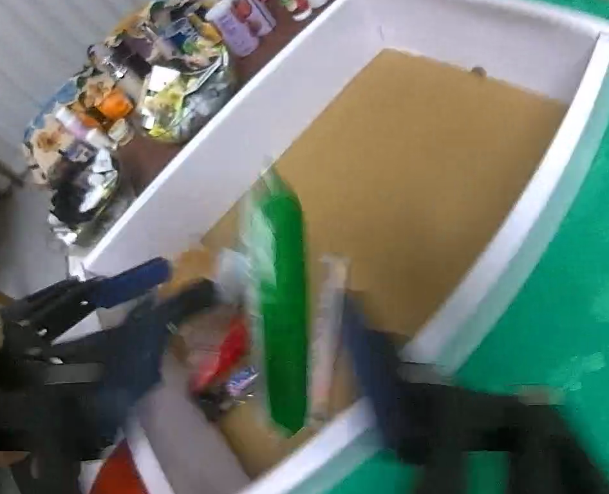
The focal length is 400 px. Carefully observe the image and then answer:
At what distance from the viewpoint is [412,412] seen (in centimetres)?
8.9

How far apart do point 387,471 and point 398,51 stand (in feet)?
1.504

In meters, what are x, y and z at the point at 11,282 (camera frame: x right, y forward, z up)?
(-1.569, 1.735, -0.250)

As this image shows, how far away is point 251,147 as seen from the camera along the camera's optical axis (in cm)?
44.4

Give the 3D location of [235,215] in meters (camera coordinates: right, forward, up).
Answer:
(-0.080, 0.459, 0.037)

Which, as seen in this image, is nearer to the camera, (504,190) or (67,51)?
(504,190)

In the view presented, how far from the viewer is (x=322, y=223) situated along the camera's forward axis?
0.392 meters

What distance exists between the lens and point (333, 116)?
1.485 feet

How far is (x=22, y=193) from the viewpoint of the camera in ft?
7.230

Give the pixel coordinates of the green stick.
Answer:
[286, 316]

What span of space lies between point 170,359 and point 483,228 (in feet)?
1.016

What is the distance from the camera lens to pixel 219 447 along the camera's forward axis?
0.297 m

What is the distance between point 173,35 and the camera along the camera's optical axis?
2.592 ft

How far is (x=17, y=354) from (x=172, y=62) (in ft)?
2.496

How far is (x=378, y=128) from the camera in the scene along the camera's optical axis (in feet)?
1.359

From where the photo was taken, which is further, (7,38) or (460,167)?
(7,38)

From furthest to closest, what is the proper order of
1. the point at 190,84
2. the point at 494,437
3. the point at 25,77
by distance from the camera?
the point at 25,77 → the point at 190,84 → the point at 494,437

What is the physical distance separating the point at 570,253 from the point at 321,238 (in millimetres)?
232
